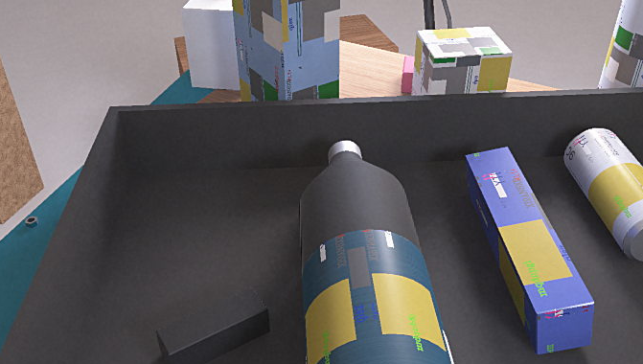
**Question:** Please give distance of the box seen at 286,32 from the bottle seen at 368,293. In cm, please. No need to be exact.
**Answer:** 29

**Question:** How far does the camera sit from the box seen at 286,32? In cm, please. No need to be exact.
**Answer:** 56

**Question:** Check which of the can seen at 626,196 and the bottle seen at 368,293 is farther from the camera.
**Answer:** can

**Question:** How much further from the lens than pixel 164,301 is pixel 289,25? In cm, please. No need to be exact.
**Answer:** 8

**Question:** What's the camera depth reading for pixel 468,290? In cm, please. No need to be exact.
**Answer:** 48

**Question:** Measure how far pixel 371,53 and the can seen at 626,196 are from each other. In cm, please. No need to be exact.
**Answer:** 44

